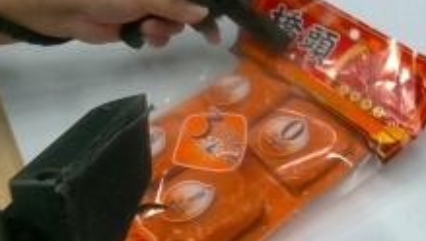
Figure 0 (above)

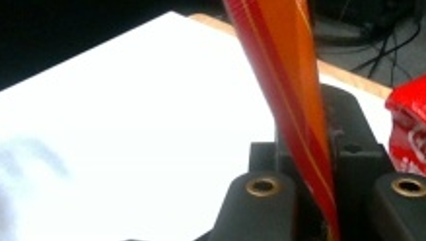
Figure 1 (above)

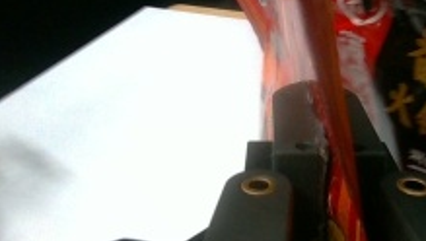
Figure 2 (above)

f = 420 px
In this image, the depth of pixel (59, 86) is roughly 0.66 m.
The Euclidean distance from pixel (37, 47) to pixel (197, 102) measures 1.02 m.
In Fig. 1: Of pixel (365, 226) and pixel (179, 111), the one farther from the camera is pixel (179, 111).
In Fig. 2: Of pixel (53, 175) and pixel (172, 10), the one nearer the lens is pixel (53, 175).
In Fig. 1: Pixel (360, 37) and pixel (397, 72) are 0.29 m apart.
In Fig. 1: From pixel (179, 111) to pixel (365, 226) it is 0.50 m.
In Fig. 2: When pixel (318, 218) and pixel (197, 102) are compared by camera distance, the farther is pixel (197, 102).
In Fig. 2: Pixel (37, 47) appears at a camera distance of 1.35 m.
